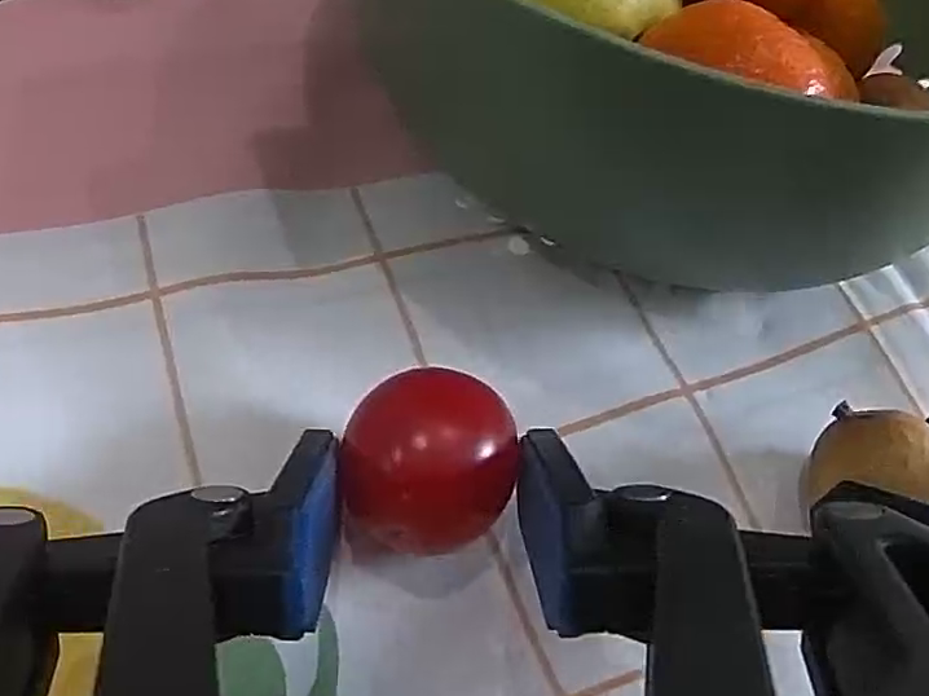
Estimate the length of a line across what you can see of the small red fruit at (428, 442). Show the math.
Physical span ≈ 3.0 cm
Edge pixels: (428, 368), (428, 555)
Apparent span = 555 - 368 = 187 px
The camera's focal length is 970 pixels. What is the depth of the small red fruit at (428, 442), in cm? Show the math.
Distance = focal length × physical span / apparent span = 970 × 3.0 / 187 = 15.6 cm
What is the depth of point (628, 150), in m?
0.154
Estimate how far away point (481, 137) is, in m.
0.177
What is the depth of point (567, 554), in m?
0.107
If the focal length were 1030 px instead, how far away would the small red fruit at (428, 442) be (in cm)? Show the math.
Distance = focal length × physical span / apparent span = 1030 × 3.0 / 187 = 16.5 cm
